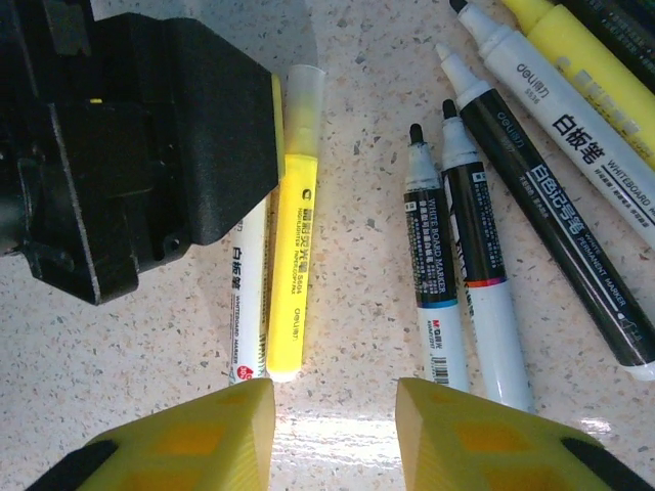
how far left or right do the fingers have to go to be in line with the white pen @ (426,209)
In centimeters, please.
Answer: Right: 3.4 cm.
Before grasping the yellow highlighter @ (303,94), should you move the gripper right?
Answer: Nope.
How far away does the yellow highlighter @ (303,94) sit from the point where this was shot, in centimeters?
Answer: Approximately 16.3 cm.
The white pen @ (426,209): how far in front of the fingers, along the direction the hand points, in centimeters?
Answer: Approximately 7.1 cm.
Is the white pen @ (426,209) higher or lower than the gripper's aim point in the wrist camera, and by what distance, in centimeters?
Answer: Up: 2.0 cm.
